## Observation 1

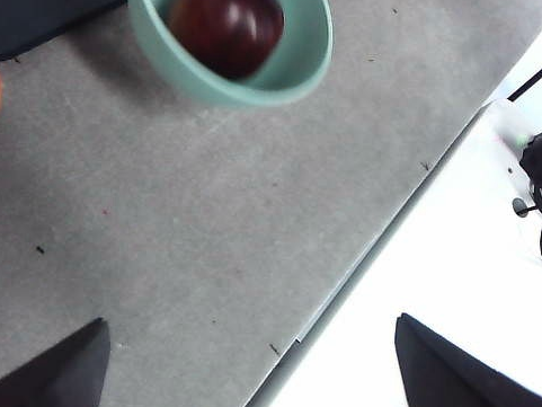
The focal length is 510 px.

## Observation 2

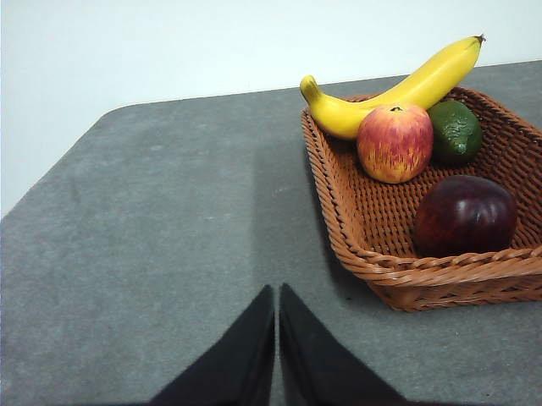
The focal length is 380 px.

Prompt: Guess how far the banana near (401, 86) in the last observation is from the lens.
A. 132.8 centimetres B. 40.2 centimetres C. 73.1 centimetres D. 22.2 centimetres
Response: B

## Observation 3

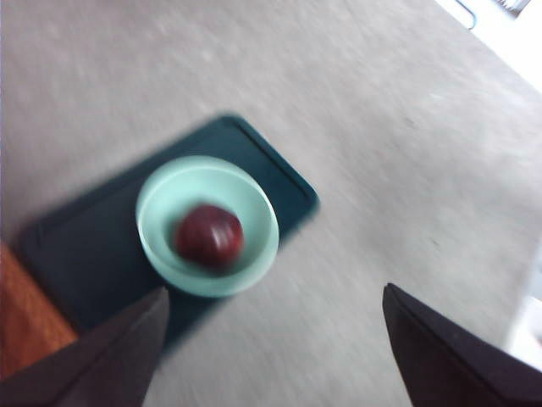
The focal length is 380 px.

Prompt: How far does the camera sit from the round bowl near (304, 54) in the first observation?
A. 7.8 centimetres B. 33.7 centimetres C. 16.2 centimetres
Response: B

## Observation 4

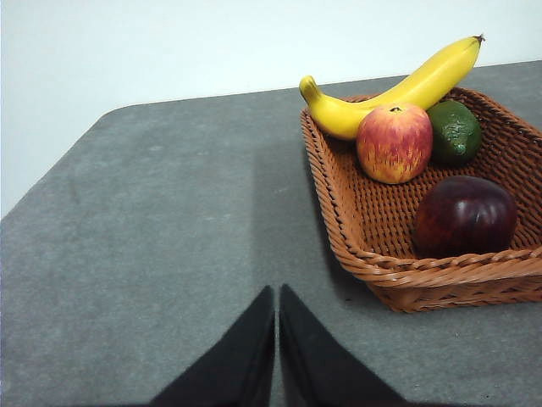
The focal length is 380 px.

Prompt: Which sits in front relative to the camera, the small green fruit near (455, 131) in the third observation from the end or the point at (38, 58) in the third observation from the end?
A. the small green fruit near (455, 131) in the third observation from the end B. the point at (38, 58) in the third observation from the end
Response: A

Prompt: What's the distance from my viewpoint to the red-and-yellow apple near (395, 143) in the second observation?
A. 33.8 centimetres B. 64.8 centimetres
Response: A

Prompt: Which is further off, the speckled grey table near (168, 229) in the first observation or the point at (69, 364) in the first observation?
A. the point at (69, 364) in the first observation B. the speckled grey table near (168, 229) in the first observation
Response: B

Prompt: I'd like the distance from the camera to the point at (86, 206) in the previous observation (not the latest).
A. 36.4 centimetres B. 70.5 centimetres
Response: A

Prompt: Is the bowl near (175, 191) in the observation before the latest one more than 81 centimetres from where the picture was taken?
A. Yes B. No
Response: B

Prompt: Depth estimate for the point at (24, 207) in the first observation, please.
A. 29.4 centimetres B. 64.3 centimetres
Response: A

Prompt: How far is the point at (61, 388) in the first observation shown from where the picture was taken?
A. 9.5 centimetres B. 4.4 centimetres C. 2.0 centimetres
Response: A

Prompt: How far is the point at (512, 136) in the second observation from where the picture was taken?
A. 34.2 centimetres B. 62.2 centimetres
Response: A

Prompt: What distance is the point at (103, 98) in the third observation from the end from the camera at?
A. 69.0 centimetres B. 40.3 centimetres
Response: A

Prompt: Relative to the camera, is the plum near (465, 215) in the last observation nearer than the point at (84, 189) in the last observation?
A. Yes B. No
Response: A

